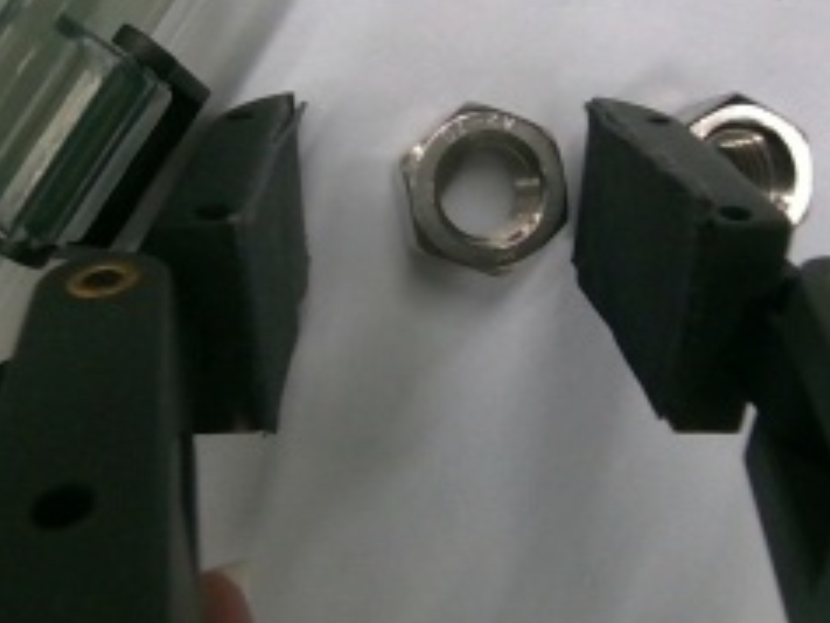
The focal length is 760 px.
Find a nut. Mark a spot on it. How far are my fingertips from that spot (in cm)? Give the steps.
Where the fingertips would meet: pixel (433, 198), depth ≈ 10.8 cm
Nut: pixel (478, 134), depth ≈ 9.8 cm
Ahead = object depth - fingertip depth = 9.8 - 10.8 = -1.0 cm
Right of the fingertips ≈ 0.5 cm
Down from the fingertips ≈ -0.8 cm
Total distance = √(ahead² + right² + down²) = √((-1.0)² + 0.5² + (-0.8)²) = 1.4 cm
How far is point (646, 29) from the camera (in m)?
0.113
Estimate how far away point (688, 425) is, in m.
0.079
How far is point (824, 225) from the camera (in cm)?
11.7
